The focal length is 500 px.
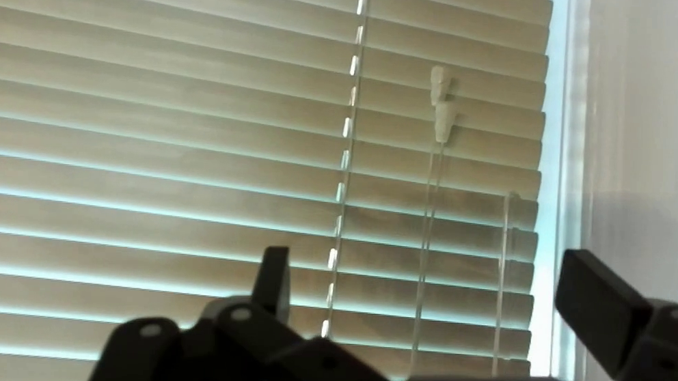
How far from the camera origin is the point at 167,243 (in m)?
0.259

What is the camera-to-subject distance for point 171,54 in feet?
0.896

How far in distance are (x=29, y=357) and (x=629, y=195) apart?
0.344 metres

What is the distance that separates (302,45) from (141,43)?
8.8 cm

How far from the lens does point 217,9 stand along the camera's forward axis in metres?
0.282

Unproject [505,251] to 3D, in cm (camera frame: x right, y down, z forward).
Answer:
(10.0, 3.7, 30.3)

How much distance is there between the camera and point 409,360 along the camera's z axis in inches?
11.04

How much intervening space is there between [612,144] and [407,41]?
14.2 centimetres

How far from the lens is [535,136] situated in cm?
31.9

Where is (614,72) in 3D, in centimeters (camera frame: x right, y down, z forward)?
(17.3, -7.4, 32.3)

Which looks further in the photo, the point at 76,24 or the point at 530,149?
the point at 530,149

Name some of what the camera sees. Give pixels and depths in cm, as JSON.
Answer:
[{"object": "blind", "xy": [105, 160], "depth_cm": 25.8}]

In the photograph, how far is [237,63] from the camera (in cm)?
28.1

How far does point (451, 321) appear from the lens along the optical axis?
0.950ft

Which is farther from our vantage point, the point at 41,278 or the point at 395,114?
the point at 395,114

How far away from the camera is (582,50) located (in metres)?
0.330

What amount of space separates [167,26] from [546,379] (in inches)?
10.06

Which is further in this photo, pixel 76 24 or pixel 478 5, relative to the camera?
pixel 478 5
